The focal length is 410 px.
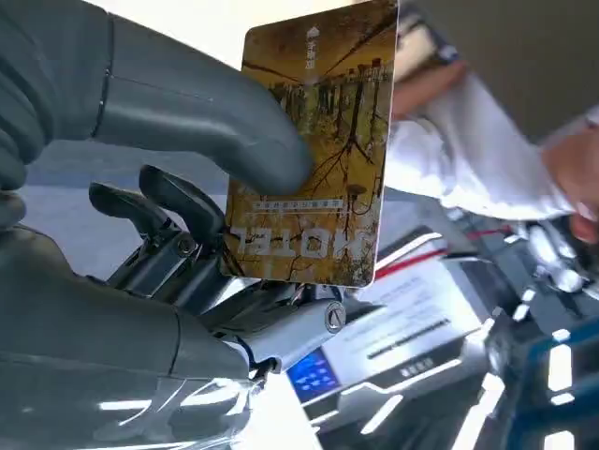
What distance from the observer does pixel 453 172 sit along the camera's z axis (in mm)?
630

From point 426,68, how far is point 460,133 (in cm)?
11.5

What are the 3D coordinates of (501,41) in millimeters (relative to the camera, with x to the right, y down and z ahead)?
(175, -159, 347)

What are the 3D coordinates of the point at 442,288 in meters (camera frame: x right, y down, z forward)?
(1.556, 0.690, 4.376)

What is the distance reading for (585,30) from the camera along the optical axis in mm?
308

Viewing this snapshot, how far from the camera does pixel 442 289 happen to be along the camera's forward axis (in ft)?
14.36

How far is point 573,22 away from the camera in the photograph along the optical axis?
12.38 inches

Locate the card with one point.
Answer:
[315,149]

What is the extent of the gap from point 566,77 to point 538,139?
52mm

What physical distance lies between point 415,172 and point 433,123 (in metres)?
0.10

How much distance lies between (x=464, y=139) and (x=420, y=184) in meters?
0.10

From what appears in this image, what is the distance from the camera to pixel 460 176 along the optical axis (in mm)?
625

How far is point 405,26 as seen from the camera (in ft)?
1.67

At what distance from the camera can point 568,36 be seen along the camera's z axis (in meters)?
0.31

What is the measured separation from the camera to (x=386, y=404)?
399.9 cm
